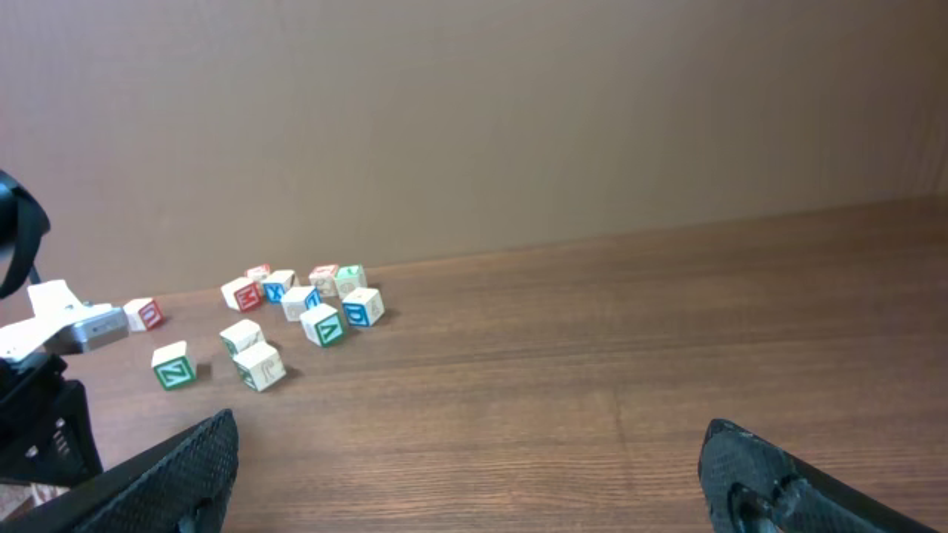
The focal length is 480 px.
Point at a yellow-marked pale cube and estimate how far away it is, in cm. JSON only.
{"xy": [242, 335], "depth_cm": 48.1}
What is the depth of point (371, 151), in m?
0.59
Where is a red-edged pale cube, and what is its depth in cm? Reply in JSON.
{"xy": [142, 311], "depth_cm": 58.7}
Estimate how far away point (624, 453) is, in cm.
31.3
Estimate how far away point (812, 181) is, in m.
0.58
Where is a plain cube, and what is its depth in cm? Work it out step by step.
Pixel: (258, 363)
Endpoints: (241, 378), (277, 354)
Apparent size = sqrt((277 - 241)^2 + (378 - 354)^2) = 43 px
Physical size: about 3.8 cm
Depth = focal length * physical size / apparent size = 480 * 3.8 / 43 = 42.4 cm
